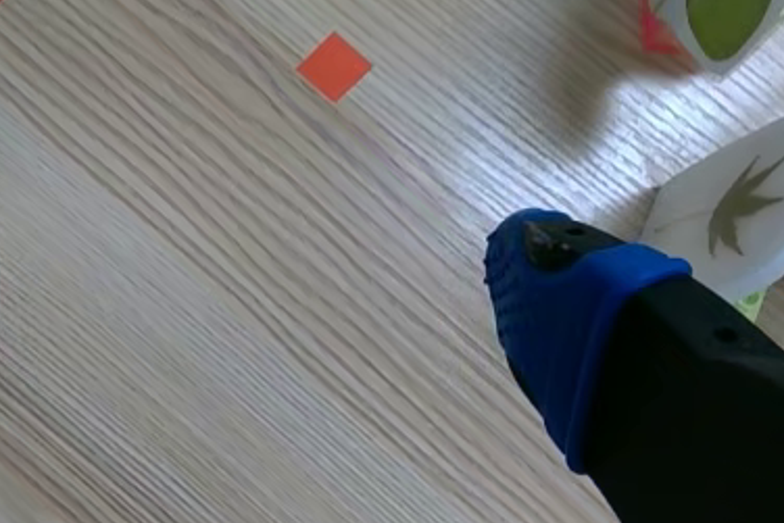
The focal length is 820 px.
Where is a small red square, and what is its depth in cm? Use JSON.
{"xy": [334, 65], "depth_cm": 30.2}
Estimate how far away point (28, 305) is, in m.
0.280
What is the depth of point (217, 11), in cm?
30.2
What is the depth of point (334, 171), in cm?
29.6
